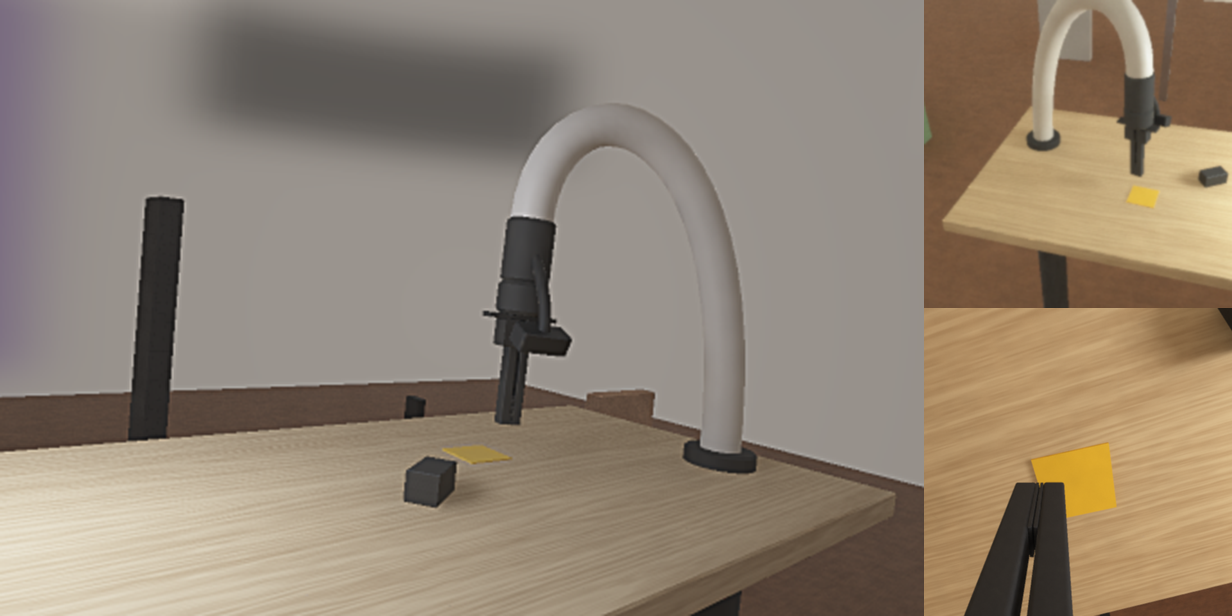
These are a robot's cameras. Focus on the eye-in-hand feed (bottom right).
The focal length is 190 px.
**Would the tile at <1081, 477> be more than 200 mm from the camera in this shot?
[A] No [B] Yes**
A

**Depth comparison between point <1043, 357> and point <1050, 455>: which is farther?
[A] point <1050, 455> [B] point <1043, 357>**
A

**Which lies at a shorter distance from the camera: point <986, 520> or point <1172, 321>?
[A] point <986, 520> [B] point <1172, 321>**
B

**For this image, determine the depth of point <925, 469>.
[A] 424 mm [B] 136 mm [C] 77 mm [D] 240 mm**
B

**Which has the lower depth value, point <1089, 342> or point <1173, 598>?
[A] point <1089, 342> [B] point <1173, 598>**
A

